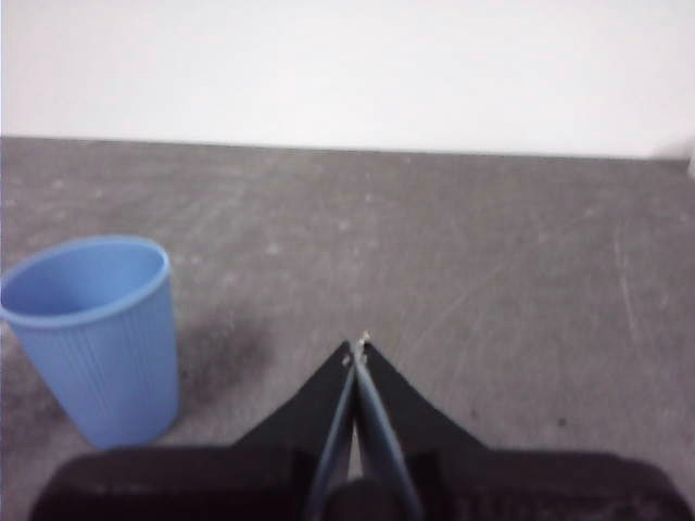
Estimate the distance between the camera and the cup at (96,334). Give it in inches. Roughly is fine. Leave out the unit.
Answer:
9
Need the closer of the point at (428,83) and the point at (19,314) to the camera.
Answer:
point at (19,314)
What is the depth value of the point at (166,164)? Give it in inches. Roughly is fine. Leave out the unit.
Answer:
28
Of the point at (470,293) and the point at (462,464), which lies nearer to the camera?
Answer:
point at (462,464)
Depth to the point at (285,190), please. Give it in inches. Roughly is fine. Leave out the unit.
Answer:
24
I need to know: is the point at (123,175) over 20 inches from the camera? Write 1 for yes and 0 for no.
Answer:
1
